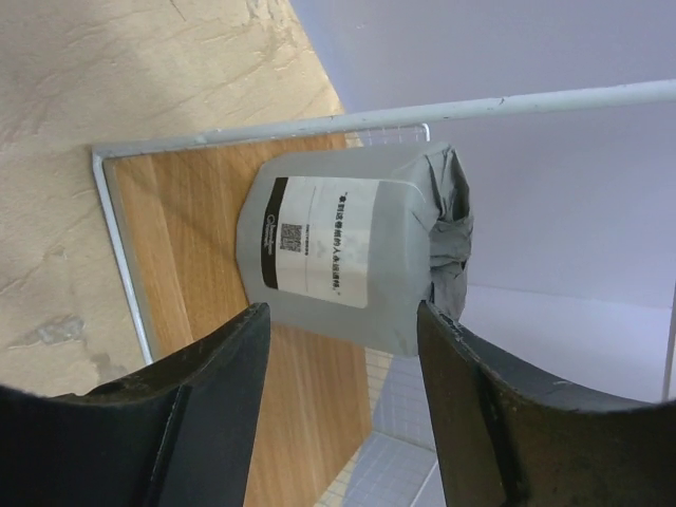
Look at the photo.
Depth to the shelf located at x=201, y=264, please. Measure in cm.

22.9 centimetres.

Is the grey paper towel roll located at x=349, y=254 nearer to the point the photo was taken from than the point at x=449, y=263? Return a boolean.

True

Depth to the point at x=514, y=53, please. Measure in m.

0.272 metres.

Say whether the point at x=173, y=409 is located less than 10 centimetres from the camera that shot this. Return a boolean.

True

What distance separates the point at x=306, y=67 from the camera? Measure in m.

0.306 metres.

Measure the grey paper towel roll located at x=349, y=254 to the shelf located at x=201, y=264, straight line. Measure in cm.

8.5 centimetres.

